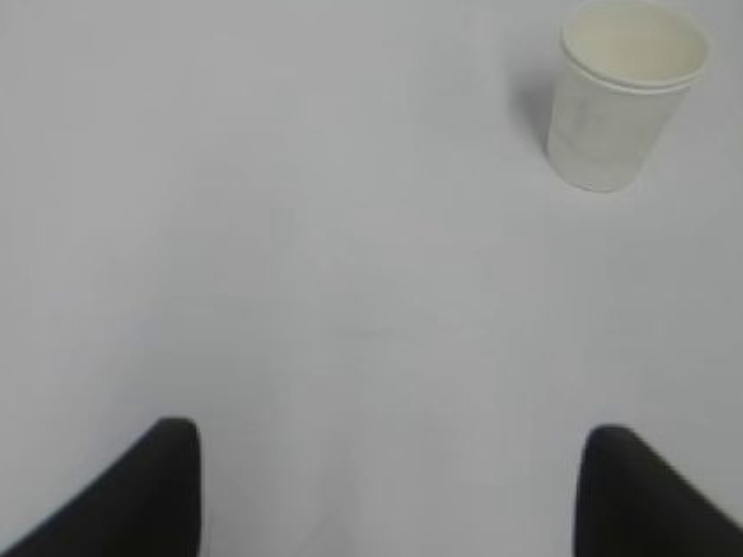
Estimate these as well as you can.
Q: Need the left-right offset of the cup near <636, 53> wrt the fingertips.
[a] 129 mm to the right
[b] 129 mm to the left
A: a
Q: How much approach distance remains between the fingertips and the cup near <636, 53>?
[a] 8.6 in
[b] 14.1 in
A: b
